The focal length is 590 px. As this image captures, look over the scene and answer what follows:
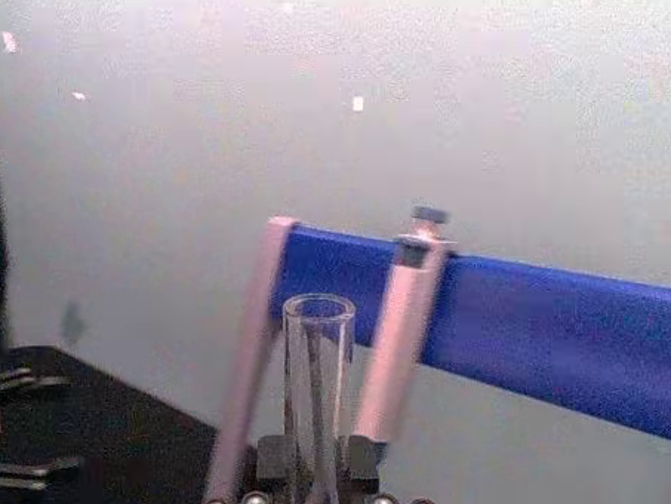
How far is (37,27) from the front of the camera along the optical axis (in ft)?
2.535

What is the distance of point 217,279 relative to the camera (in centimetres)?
63.5

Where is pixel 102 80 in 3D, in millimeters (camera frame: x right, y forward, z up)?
(-288, 705, 212)

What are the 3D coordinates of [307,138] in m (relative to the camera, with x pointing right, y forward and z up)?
(-0.026, 0.535, 0.103)

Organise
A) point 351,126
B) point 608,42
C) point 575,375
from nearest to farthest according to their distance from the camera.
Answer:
point 575,375 < point 608,42 < point 351,126

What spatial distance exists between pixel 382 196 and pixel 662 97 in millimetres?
208

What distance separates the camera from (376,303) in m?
0.369

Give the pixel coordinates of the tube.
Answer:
(319,402)

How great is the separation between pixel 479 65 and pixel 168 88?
1.166 ft

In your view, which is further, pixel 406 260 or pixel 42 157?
pixel 42 157

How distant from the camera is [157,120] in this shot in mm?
655

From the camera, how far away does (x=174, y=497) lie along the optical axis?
0.523 m

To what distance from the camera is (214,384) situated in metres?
0.661

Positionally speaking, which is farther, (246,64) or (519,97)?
(246,64)

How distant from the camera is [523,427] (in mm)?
448

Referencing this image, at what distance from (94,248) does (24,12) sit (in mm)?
347

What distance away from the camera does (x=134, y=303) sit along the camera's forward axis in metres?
0.734

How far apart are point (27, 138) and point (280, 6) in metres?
0.510
